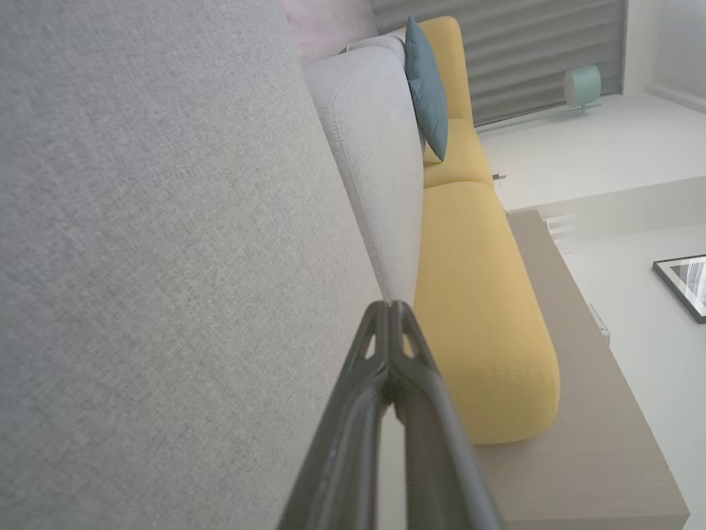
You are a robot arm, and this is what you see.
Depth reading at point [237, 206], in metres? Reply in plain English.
0.221 m or so.
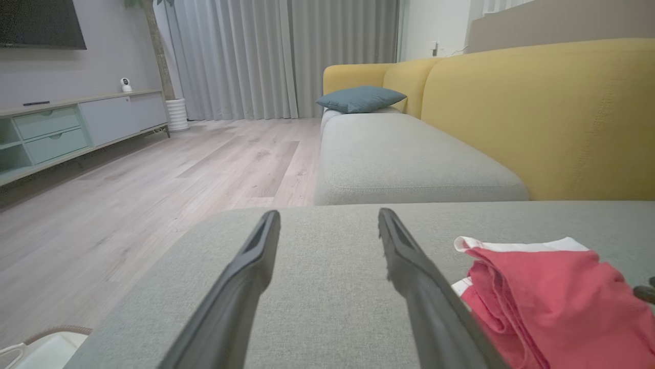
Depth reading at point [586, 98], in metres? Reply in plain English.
0.526 m or so.
